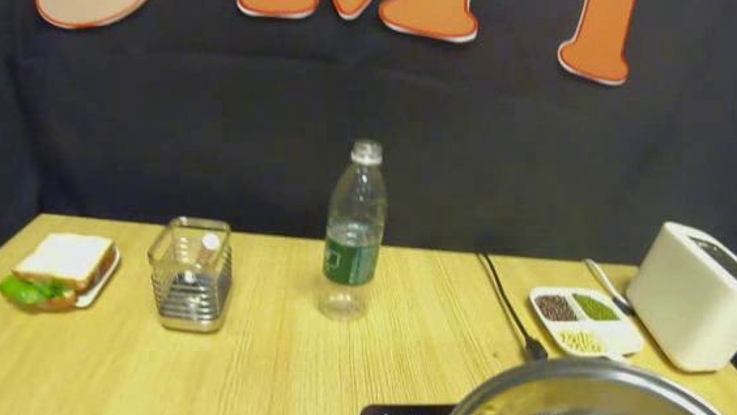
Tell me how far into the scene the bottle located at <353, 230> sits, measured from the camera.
43.0 cm

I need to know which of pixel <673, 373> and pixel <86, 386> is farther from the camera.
pixel <673, 373>

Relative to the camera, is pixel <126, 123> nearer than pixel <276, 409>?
no

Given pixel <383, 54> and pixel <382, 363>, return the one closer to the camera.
pixel <382, 363>

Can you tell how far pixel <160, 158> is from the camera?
67.0 cm

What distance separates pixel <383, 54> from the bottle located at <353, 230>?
34.2 cm

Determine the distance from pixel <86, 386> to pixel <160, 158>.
48.2 cm

